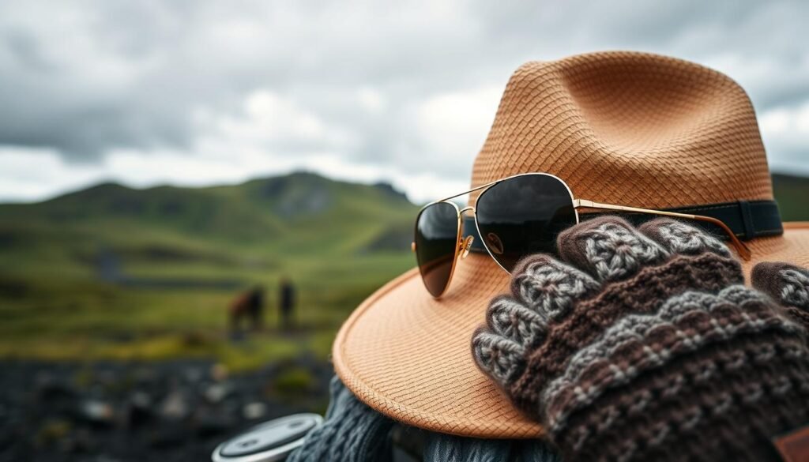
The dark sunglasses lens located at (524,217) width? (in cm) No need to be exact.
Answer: About 6 centimetres
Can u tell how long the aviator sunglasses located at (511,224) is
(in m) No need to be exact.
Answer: About 0.18 metres
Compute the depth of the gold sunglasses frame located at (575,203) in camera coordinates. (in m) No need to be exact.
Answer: About 0.29 metres
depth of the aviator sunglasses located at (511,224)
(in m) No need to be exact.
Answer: About 0.31 metres
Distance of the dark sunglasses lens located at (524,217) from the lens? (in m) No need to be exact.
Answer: About 0.31 metres
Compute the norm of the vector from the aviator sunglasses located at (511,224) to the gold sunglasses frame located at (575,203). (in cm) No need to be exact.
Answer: About 4 centimetres
